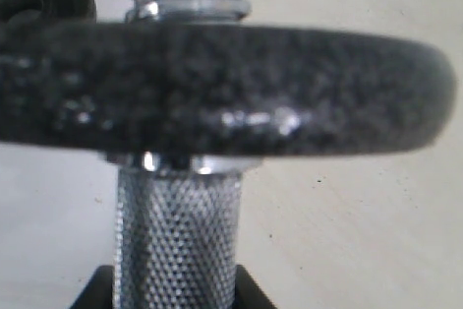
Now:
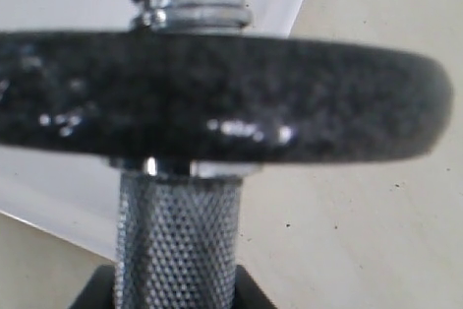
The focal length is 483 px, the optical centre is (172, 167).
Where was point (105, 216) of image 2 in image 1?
[46, 283]
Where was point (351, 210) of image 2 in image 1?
[281, 215]
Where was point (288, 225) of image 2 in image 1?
hidden
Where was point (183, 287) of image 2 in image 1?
moved
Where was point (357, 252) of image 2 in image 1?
[295, 255]
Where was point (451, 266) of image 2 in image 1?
[386, 245]
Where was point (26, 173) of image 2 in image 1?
out of view
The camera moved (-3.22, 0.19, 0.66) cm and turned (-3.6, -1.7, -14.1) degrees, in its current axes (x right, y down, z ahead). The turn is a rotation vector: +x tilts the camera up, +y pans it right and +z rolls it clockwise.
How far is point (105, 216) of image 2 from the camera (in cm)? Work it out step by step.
In image 1: (46, 283)
Lens distortion: small
Corrected for the turn = (46, 283) rotated by (3.6, 1.7, 14.1) degrees = (42, 219)
Disparity in x = 42 - 105 = -63 px
Pixels from centre = 42 - 172 = -130 px
Depth = (focal length * move right - pixels from centre * move ahead) / disparity = (483 * (-3.22) - (-130) * 0.66) / (-63) = (-1555.26 - (-85.8)) / (-63) = -1469.46 / (-63) = 23.3 cm
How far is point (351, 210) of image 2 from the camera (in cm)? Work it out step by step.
In image 1: (281, 215)
Lens distortion: small
Corrected for the turn = (281, 215) rotated by (3.6, 1.7, 14.1) degrees = (284, 212)
Disparity in x = 284 - 351 = -67 px
Pixels from centre = 284 - 172 = 112 px
Depth = (focal length * move right - pixels from centre * move ahead) / disparity = (483 * (-3.22) - 112 * 0.66) / (-67) = (-1555.26 - 73.92) / (-67) = -1629.18 / (-67) = 24.3 cm
